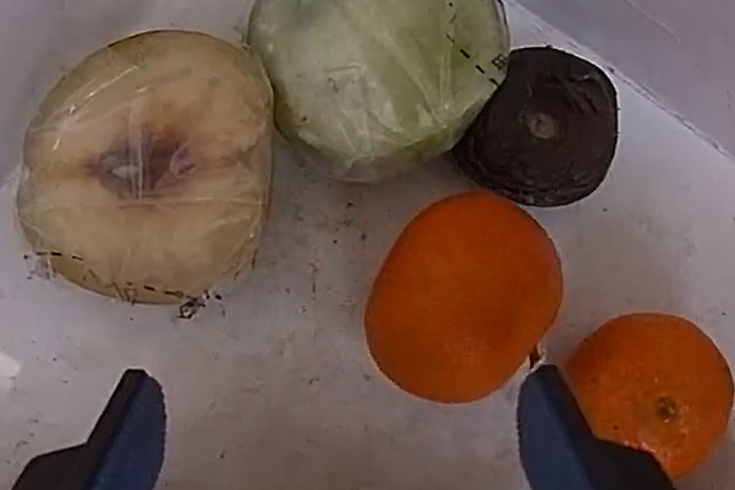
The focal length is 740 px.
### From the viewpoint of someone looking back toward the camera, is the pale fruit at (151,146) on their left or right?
right

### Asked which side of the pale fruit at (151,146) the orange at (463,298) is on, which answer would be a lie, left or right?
left

